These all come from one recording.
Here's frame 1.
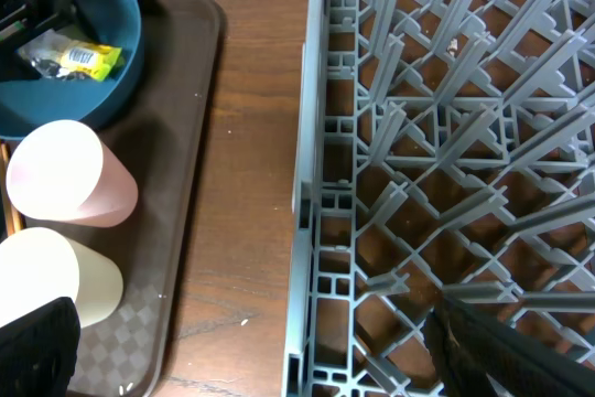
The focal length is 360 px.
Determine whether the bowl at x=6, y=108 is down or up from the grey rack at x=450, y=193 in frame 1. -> up
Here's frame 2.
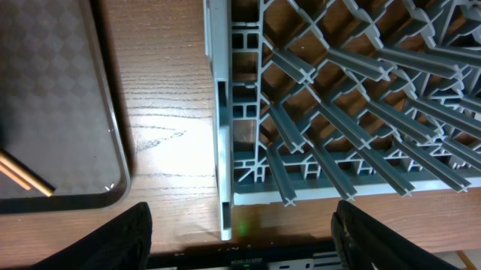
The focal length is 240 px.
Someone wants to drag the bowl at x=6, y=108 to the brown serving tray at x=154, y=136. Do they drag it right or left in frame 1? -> right
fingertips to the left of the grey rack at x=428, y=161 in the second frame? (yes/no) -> Yes.
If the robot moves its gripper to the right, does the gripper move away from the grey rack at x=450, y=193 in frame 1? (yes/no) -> No.
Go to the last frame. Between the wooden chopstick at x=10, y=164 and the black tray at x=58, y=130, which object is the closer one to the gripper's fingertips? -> black tray
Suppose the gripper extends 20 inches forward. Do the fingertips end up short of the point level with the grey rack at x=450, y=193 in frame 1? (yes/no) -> No.
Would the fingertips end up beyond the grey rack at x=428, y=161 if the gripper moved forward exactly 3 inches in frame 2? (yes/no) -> No.
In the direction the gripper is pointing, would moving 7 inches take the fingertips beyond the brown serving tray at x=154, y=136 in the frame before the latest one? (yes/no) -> No.
